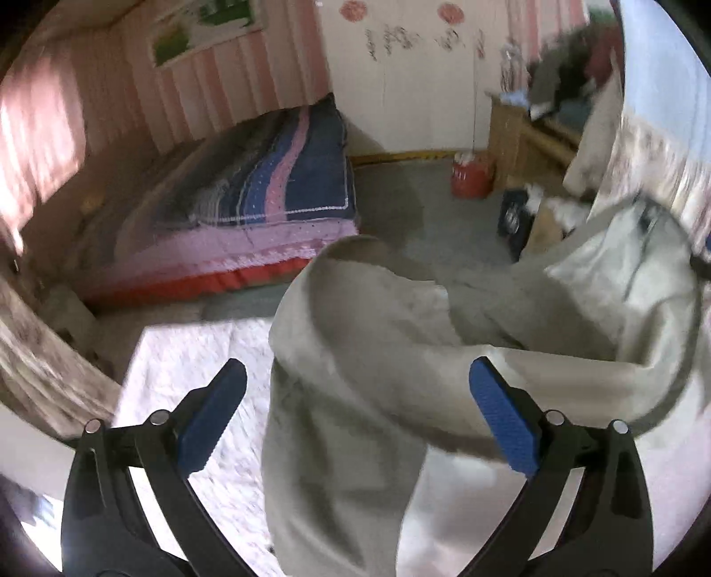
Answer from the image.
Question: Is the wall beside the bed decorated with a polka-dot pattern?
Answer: No, with vertical stripes.

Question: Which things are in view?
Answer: Gripper jaws, grey garment, bed, striped cover, picture, container, wooden furniture, piled fabrics.

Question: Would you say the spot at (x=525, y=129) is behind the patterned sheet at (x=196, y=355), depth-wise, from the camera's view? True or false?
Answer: True

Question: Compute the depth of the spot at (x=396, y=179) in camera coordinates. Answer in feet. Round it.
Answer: 7

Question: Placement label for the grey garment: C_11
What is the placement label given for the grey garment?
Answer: The placement label for the grey garment is C_11.

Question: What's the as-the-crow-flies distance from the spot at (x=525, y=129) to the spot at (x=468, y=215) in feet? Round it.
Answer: 2

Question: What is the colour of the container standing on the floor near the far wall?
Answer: The container is red.

